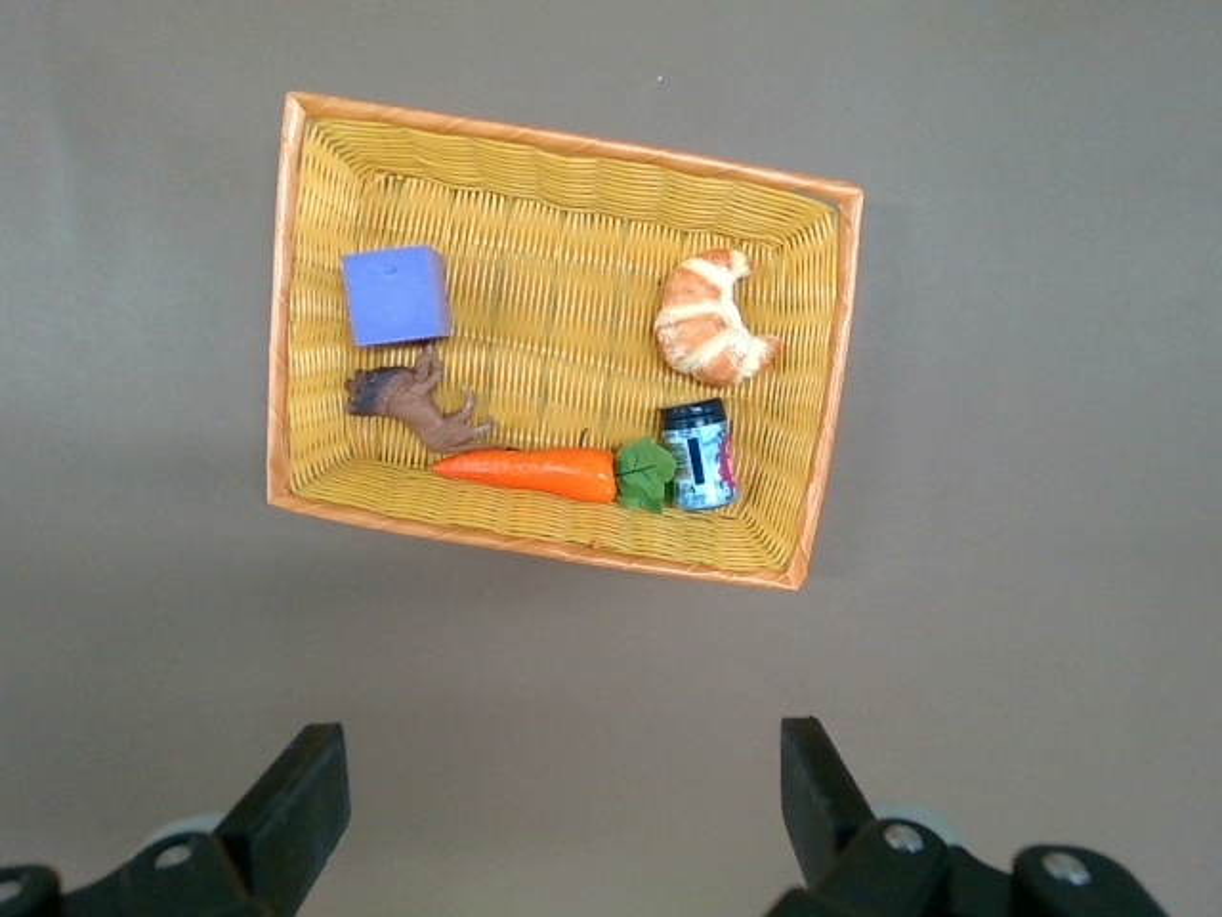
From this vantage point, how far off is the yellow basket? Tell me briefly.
547 mm.
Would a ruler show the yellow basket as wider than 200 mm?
yes
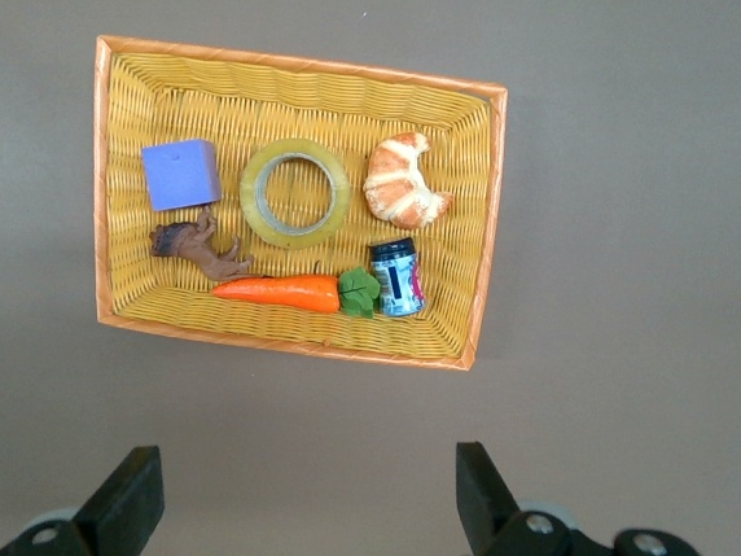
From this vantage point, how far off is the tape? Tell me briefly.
519 mm.
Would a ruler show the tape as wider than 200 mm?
no
